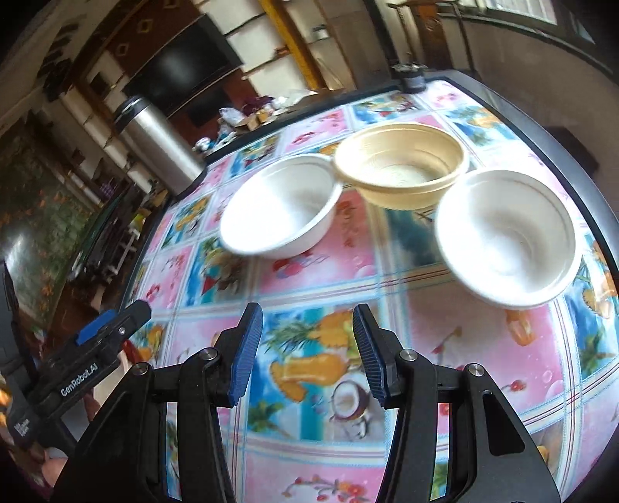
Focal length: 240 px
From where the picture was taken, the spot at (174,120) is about 202.3 centimetres away.
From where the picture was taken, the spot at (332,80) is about 174.2 centimetres away.
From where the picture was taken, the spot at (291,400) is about 17.8 centimetres away.
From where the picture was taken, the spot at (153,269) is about 41.7 centimetres away.
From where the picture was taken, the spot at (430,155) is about 24.5 centimetres away.
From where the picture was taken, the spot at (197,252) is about 37.0 centimetres away.
